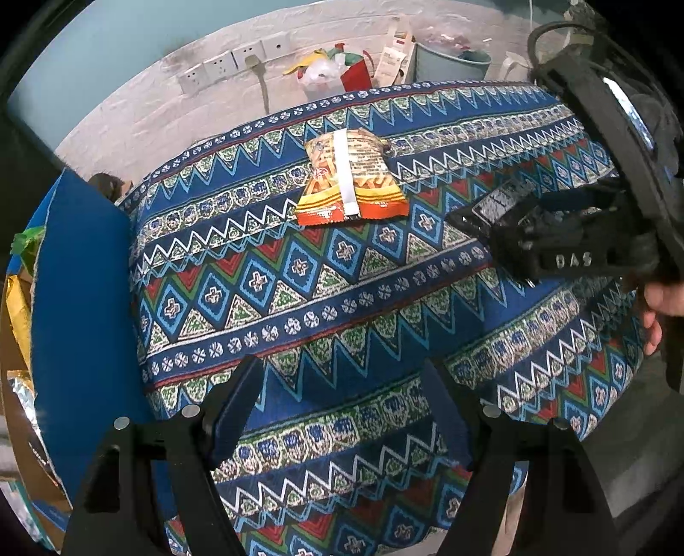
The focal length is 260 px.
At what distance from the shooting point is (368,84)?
528 millimetres

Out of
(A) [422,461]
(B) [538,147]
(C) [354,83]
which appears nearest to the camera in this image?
(A) [422,461]

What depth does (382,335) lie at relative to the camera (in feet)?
0.578

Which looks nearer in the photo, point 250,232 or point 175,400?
point 175,400

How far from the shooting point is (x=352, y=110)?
0.744 ft

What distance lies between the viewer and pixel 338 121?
22.7 centimetres

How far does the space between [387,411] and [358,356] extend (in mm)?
43

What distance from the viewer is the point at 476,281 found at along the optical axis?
185 mm

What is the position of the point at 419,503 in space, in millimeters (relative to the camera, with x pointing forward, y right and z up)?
(119, 50, -136)

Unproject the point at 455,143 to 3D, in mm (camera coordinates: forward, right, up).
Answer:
(221, 119, 150)

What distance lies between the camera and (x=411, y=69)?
548 mm

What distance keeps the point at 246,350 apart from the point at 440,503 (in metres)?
0.168

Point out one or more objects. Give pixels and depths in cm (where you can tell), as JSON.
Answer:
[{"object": "blue box wall", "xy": [81, 300]}, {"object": "orange snack packet", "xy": [349, 180], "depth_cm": 17.0}, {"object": "patterned tablecloth", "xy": [299, 300], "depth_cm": 18.5}, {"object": "grey bin", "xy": [449, 62]}, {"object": "red bag", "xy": [355, 75], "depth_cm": 48.1}]

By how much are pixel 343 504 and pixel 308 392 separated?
8.2 cm

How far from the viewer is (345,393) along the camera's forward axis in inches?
6.40

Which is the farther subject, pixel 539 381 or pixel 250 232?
pixel 250 232

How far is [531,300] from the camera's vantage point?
0.565ft

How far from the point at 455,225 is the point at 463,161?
0.265 feet
